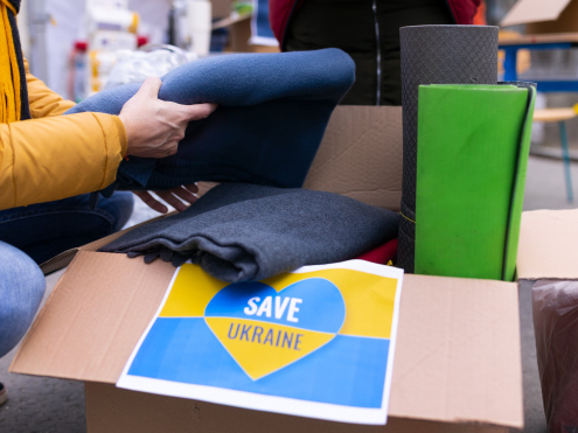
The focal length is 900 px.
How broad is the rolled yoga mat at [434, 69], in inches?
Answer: 4.8 inches
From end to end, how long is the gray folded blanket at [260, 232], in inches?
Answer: 15.2 inches
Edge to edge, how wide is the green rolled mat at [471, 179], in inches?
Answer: 4.9 inches
